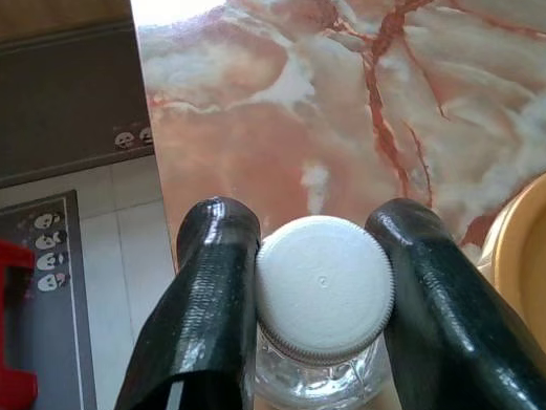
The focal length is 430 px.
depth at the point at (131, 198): 107.3 centimeters.
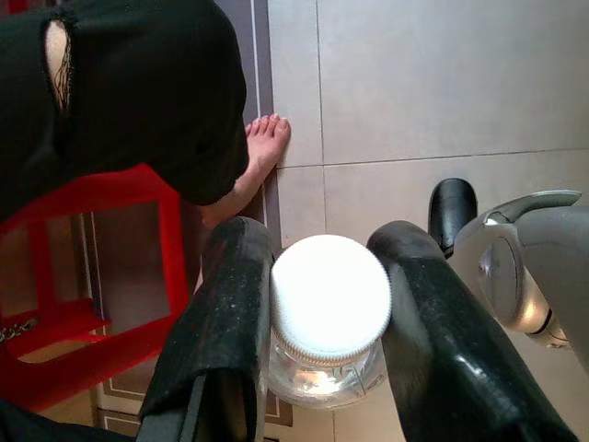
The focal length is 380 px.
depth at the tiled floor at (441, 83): 60.1 centimeters.
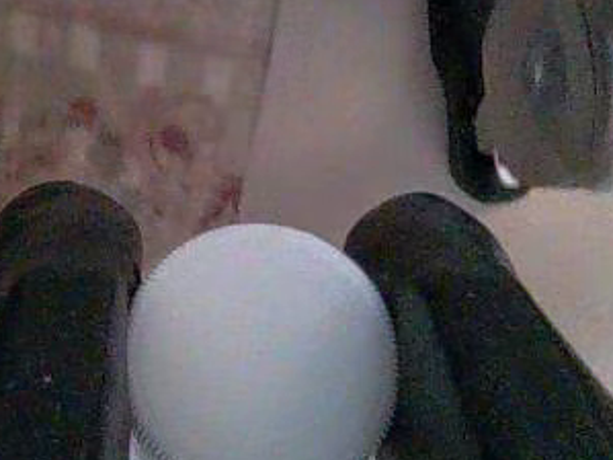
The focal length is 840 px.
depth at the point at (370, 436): 8.1 centimeters.
